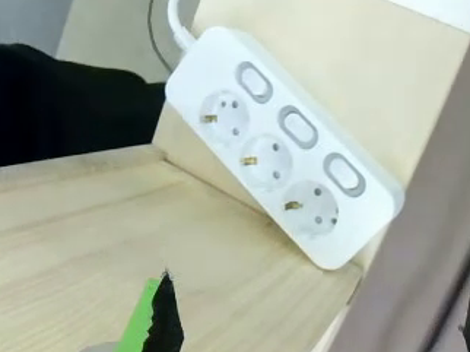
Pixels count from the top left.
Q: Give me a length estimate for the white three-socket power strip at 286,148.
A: around 18.1 cm
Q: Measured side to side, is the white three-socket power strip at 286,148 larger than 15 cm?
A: no
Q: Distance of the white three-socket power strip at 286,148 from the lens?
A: around 34.8 cm
